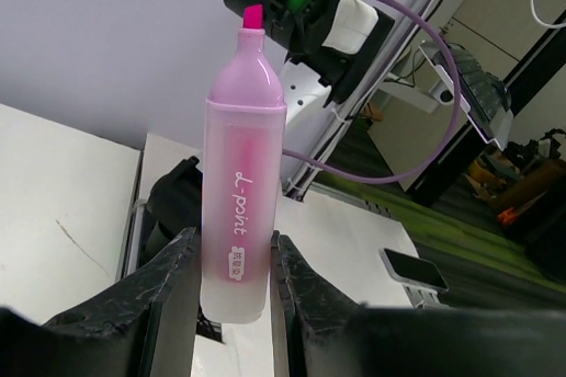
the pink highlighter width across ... 0.9 in
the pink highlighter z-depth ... 4.8 in
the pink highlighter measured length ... 3.9 in
